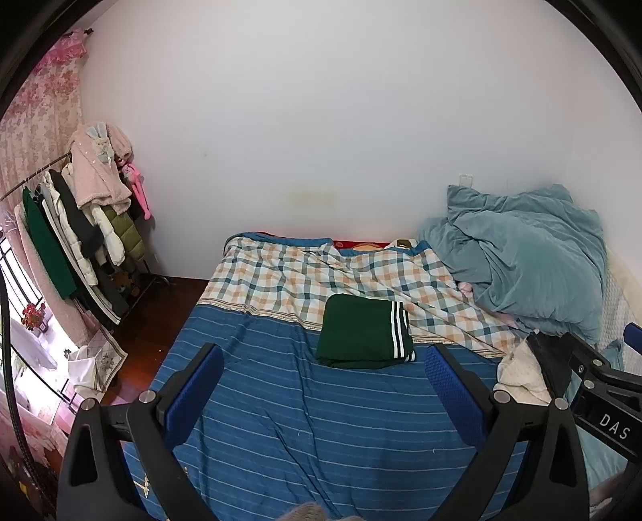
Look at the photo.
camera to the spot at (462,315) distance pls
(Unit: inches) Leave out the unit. 32.0
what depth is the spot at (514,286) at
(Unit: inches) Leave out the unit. 26.2
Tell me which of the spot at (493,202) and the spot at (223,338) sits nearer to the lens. spot at (223,338)
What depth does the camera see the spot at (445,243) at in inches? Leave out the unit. 38.0
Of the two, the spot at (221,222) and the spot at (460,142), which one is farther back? spot at (221,222)
